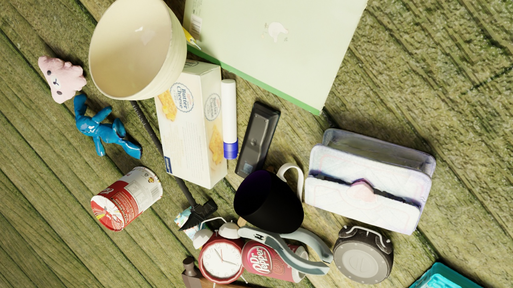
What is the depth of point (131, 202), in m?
0.717
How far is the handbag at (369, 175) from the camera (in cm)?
51.3
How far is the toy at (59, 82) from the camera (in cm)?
73.4
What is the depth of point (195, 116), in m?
0.589
